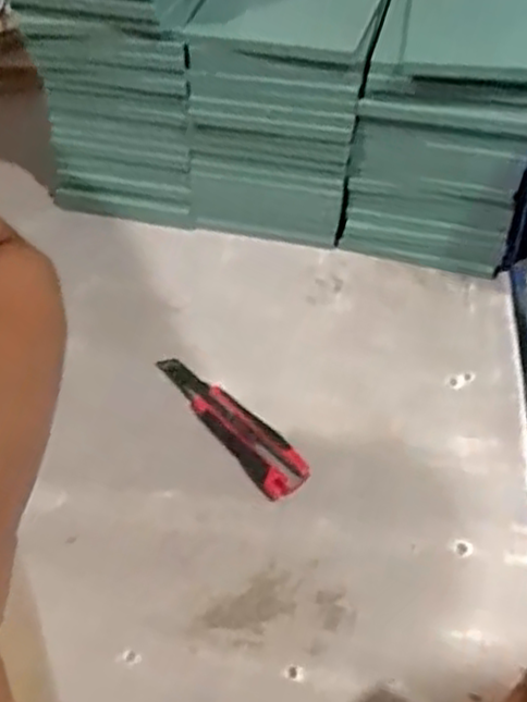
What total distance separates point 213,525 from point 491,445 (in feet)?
0.774

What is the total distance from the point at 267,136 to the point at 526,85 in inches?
9.24

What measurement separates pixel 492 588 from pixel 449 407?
0.169 m

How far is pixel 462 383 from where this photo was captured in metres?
0.710

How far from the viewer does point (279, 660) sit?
0.542 m

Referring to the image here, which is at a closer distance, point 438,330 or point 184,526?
point 184,526

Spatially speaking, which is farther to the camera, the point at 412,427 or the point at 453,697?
the point at 412,427

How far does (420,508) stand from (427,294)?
0.249m

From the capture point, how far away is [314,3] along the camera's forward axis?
704 mm

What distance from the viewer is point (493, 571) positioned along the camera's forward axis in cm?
58.3

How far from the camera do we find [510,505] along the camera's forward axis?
2.040 feet

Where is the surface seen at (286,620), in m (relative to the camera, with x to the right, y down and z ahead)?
(0.016, 0.189, 0.561)

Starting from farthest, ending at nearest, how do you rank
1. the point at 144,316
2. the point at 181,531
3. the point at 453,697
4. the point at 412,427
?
the point at 144,316
the point at 412,427
the point at 181,531
the point at 453,697

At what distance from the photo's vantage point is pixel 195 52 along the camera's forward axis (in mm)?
698

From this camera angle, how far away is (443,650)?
0.547 meters

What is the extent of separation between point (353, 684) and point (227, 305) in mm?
365

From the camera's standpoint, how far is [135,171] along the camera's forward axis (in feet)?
2.711

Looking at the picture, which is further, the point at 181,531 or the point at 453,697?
the point at 181,531

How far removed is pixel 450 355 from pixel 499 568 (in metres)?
0.211

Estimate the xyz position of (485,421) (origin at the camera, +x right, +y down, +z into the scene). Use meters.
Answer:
(0.185, 0.059, 0.674)

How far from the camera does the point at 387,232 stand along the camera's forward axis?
0.798 metres

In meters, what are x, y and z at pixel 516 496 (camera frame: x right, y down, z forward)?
(0.197, 0.114, 0.629)

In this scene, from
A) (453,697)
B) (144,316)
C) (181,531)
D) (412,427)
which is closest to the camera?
(453,697)
